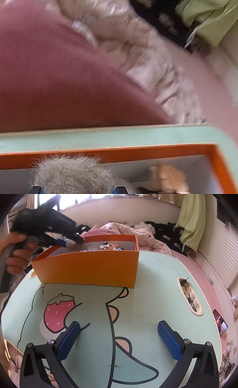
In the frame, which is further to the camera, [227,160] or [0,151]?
[227,160]

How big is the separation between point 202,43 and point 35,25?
972 millimetres

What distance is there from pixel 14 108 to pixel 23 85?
0.074 feet

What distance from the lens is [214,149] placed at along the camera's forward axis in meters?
0.19

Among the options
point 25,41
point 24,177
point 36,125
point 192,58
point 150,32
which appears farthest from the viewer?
point 192,58

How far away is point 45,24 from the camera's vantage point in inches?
9.60

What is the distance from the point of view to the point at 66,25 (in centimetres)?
28.3

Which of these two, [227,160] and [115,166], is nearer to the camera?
[115,166]

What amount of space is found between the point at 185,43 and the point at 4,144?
0.94 metres

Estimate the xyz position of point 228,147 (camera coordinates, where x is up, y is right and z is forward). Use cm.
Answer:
(-7.1, 18.1, 31.5)

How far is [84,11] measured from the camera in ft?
1.72

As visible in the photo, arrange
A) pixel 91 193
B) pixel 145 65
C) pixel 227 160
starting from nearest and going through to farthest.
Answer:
pixel 91 193 → pixel 227 160 → pixel 145 65

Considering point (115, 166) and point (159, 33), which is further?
point (159, 33)

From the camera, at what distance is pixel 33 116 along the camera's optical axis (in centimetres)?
18.4

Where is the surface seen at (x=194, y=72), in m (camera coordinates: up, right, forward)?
(0.104, 0.302, 0.838)

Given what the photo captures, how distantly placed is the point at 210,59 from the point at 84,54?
0.90 meters

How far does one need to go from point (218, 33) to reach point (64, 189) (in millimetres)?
925

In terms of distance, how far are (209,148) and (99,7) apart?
44.8 cm

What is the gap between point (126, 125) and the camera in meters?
0.25

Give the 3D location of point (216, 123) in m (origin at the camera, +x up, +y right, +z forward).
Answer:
(-0.075, 0.333, 0.683)

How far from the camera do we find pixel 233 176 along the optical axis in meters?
0.28

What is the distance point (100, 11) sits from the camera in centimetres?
53.0

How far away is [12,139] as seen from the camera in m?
0.17
